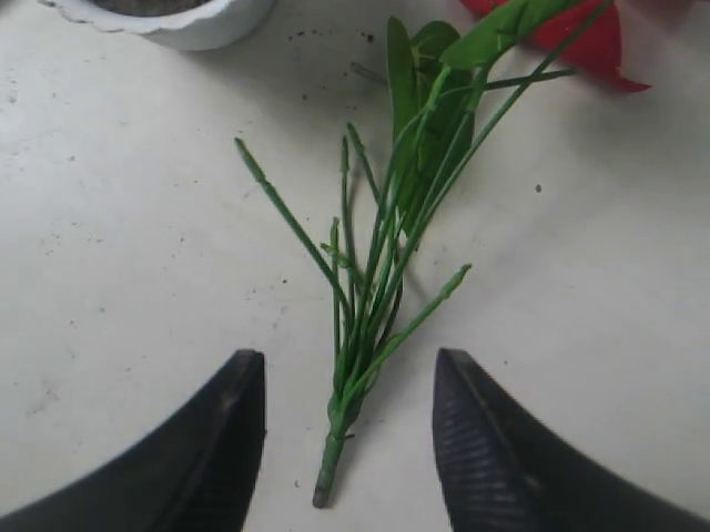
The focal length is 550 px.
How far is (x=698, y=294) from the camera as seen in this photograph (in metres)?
0.286

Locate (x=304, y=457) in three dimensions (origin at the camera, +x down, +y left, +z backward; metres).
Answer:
(0.114, 0.026, -0.291)

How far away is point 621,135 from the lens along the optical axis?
289 millimetres

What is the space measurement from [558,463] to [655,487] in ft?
0.870

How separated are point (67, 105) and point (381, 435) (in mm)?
246

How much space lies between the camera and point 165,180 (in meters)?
0.298

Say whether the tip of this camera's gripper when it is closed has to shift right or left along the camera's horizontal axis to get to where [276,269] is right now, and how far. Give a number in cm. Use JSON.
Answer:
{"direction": "left", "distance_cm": 4.1}

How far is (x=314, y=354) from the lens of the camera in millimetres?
292

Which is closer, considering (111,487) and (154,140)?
(111,487)

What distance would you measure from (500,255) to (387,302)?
2.66 inches

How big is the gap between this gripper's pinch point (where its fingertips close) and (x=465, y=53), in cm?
13.5

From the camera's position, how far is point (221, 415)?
87 mm

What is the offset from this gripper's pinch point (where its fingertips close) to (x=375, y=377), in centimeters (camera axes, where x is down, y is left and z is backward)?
(3.8, -1.2, -16.0)

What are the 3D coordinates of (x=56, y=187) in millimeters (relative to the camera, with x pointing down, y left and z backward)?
(-30, 162, -301)

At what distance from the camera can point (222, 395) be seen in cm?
9.4

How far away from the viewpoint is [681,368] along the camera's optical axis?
0.937 feet

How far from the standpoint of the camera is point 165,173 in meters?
0.298

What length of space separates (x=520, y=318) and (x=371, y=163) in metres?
0.114

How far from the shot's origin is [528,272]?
289mm

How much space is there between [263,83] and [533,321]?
0.192 meters

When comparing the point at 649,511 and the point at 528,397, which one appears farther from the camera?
the point at 528,397

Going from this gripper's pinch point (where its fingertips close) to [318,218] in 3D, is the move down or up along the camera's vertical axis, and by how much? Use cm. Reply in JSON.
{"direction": "up", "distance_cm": 4.4}

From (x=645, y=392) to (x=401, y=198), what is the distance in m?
0.162

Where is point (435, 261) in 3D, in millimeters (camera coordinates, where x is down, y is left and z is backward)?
(10, -44, -291)

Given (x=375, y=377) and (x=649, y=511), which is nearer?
(x=649, y=511)
